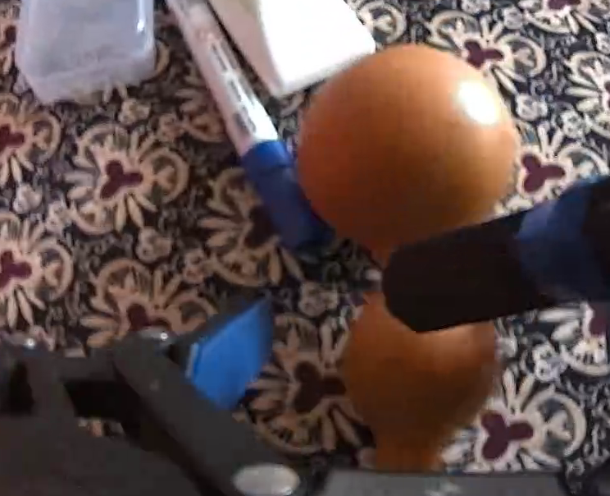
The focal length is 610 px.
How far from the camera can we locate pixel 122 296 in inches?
7.23

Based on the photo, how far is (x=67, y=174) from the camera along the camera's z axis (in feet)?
0.657

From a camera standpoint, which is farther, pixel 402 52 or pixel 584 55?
pixel 584 55

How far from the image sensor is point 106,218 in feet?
0.634

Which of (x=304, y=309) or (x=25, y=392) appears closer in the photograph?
(x=25, y=392)

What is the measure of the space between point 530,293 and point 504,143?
60 mm

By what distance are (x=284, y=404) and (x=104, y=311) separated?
0.202ft

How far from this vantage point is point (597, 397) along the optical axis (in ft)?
0.529

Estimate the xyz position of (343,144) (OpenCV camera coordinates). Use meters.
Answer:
(0.009, -0.025, 0.143)

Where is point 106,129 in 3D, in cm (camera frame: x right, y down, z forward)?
(-7.1, -3.9, 20.6)

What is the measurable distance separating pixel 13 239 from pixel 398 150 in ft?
0.448

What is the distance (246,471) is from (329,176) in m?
0.091

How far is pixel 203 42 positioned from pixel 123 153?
0.047 m

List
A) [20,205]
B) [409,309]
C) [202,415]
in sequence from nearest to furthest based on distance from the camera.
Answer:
[202,415] < [409,309] < [20,205]

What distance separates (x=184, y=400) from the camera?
3.33 inches

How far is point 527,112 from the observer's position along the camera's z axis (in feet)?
0.646

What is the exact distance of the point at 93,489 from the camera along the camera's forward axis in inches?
2.51

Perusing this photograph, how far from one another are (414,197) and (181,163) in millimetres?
90

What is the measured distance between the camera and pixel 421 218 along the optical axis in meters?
0.144

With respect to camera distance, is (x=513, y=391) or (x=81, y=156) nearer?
(x=513, y=391)

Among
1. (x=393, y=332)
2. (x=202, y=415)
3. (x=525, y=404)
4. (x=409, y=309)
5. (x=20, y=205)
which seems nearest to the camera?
(x=202, y=415)

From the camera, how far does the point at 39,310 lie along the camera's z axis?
184 millimetres

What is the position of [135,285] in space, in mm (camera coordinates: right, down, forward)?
(-53, 13, 185)
